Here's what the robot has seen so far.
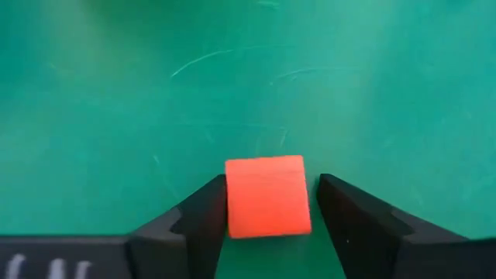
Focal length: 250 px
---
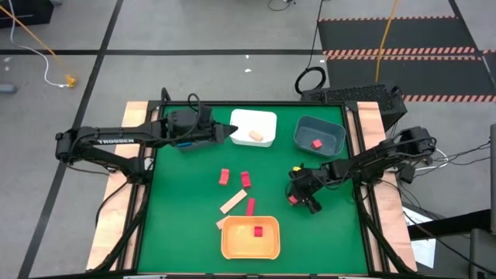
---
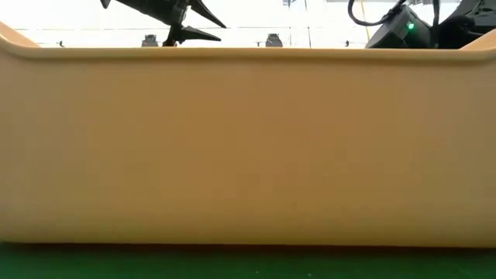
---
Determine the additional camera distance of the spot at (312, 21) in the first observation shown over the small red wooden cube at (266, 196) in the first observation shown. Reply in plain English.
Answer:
The camera's distance to the spot at (312, 21) in the first observation shown is greater than its distance to the small red wooden cube at (266, 196) in the first observation shown by 1.7 inches.
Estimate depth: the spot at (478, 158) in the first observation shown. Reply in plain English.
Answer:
Relative to the camera, the spot at (478, 158) in the first observation shown sits at a depth of 4.2 inches.
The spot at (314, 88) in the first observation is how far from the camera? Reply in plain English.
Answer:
The depth at the spot at (314, 88) in the first observation is 4.8 inches.
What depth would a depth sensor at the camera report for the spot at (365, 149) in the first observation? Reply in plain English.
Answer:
The distance between the lens and the spot at (365, 149) in the first observation is 4.4 inches.
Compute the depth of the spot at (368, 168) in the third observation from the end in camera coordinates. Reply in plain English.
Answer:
The depth of the spot at (368, 168) in the third observation from the end is 4.3 inches.
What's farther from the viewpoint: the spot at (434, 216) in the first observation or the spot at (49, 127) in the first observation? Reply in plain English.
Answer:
Of the spot at (434, 216) in the first observation and the spot at (49, 127) in the first observation, the more distant from the viewpoint is the spot at (49, 127) in the first observation.
